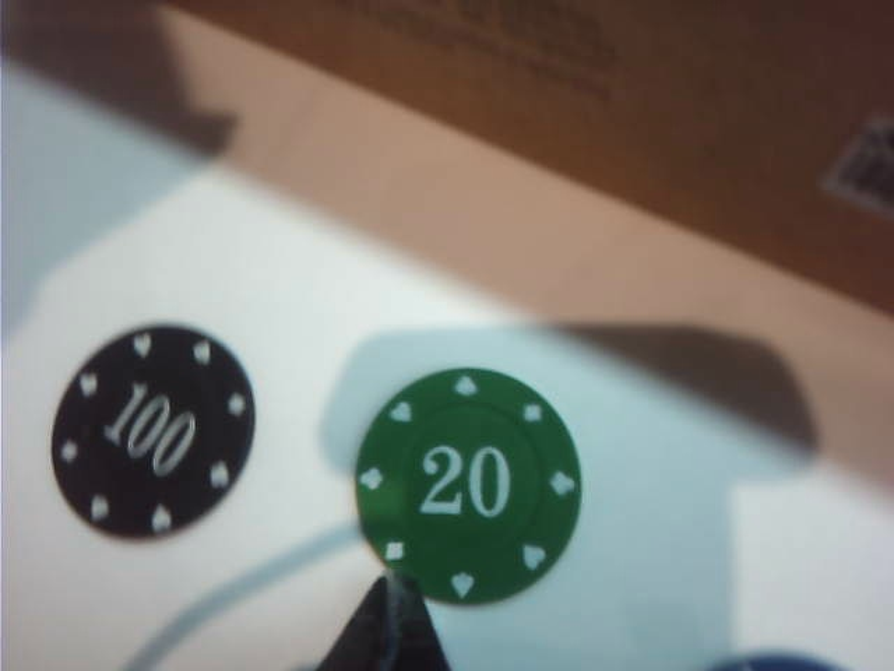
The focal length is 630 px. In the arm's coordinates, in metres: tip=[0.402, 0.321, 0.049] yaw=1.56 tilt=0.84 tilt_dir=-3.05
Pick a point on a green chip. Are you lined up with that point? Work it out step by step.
Green chip: pixel (470, 471)
Going straight down, the gripper lands at: (409, 575)
Offset right in the picture ≈ 0.010 m
Offset up in the picture ≈ 0.017 m
Picture right, in the arm's axes = (cos(yaw), sin(yaw)) = (cos(1.56), sin(1.56)) = (0.011, 1.000)
Picture up, in the arm's axes = (-sin(yaw), cos(yaw)) = (-1.000, 0.011)
Move = offset right × picture right + offset up × picture up = 0.010 × (0.011, 1.000) + 0.017 × (-1.000, 0.011) = (-0.017, 0.010) m
Target = tip + move = (0.402, 0.321) + (-0.017, 0.010) = (0.385, 0.331) m
Distance to move = √((-0.017)² + 0.010²) = 0.01972 m
Lined up (within 0.02 m)? 0.01972 < 0.02, so yes
